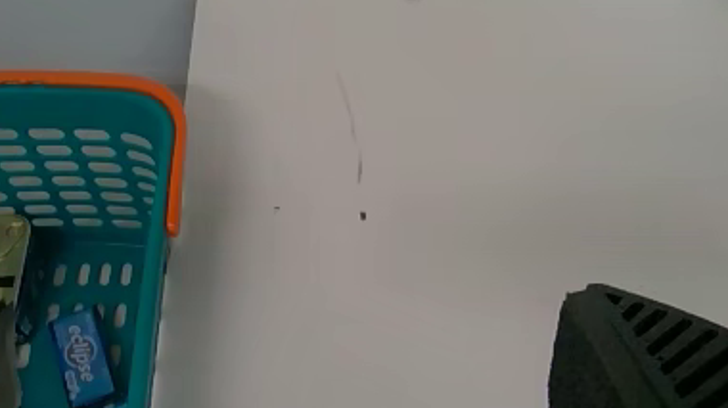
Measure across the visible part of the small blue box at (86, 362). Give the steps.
Physical size ≈ 3.5 cm
Edges: (61, 369), (106, 357)
Size in the image = √((106 − 61)² + (369 − 357)²) = 47 px
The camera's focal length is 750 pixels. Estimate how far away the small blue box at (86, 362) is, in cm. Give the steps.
Depth = focal length × physical size / size in the image = 750 × 3.5 / 47 = 55.9 cm
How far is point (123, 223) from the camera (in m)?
0.61
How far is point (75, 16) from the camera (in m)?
0.63
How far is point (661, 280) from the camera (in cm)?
48.2
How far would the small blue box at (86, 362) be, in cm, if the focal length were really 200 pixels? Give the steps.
Depth = focal length × physical size / size in the image = 200 × 3.5 / 47 = 14.9 cm
